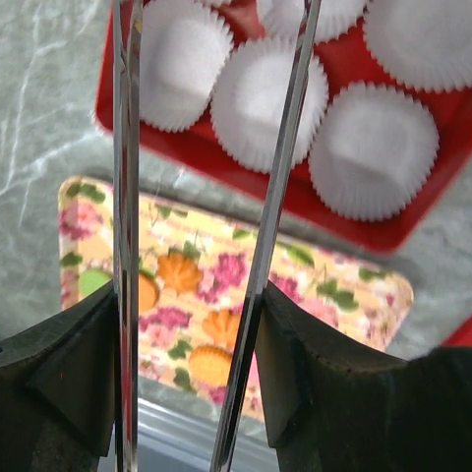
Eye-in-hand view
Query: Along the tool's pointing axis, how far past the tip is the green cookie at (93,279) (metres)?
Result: about 0.125 m
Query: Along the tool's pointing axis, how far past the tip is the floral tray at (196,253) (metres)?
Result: about 0.119 m
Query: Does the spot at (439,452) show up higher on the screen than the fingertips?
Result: no
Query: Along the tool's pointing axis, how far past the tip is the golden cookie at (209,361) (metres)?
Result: about 0.064 m
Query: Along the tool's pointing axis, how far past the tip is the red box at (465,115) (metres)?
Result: about 0.100 m
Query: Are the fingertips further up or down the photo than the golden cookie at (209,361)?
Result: up
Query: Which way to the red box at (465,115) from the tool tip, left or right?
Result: right
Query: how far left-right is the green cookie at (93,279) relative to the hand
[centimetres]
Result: left: 10.4 cm
